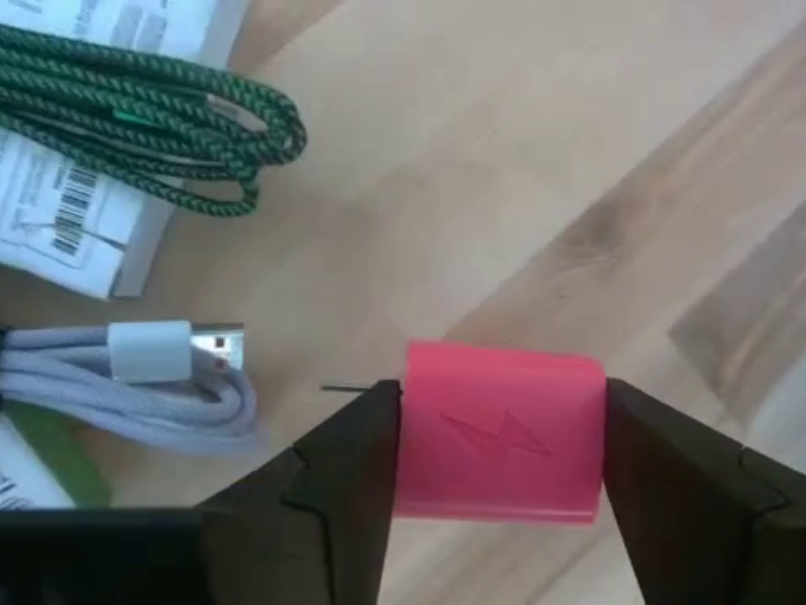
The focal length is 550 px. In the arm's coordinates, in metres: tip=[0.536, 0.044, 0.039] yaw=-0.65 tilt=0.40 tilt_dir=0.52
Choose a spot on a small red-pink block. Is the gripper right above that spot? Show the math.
Small red-pink block: pixel (499, 432)
Going straight down, the gripper lands at: (500, 398)
Gap right in the picture ≈ -0.002 m
Gap up in the picture ≈ -0.005 m
Picture right, in the arm's axes = (cos(yaw), sin(yaw)) = (cos(-0.65), sin(-0.65)) = (0.796, -0.605)
Picture up, in the arm's axes = (-sin(yaw), cos(yaw)) = (0.605, 0.796)
Move = gap right × picture right + gap up × picture up = -0.002 × (0.796, -0.605) + (-0.005) × (0.605, 0.796) = (-0.005, -0.003) m
Target = tip + move = (0.536, 0.044) + (-0.005, -0.003) = (0.531, 0.041) m
Distance to move = √((-0.005)² + (-0.003)²) = 0.006 m
Lined up (within 0.02 m)? 0.006 < 0.02, so yes
